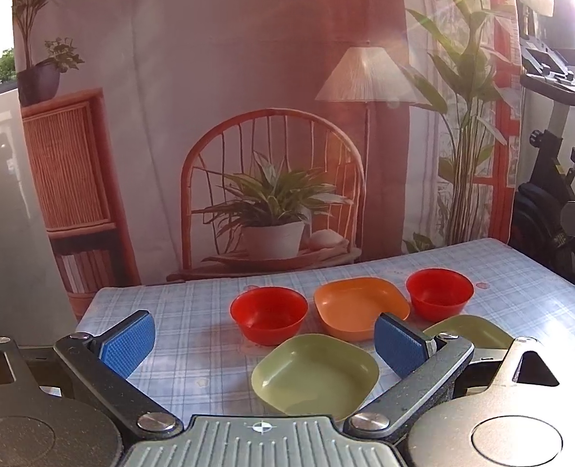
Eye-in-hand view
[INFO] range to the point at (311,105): 28.2 inches.
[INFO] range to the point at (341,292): 24.5 inches.
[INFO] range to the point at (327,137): 29.6 inches.
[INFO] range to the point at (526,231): 38.7 inches.
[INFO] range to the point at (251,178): 29.7 inches.
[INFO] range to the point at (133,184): 27.7 inches.
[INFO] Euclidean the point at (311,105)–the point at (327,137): 3.1 inches.
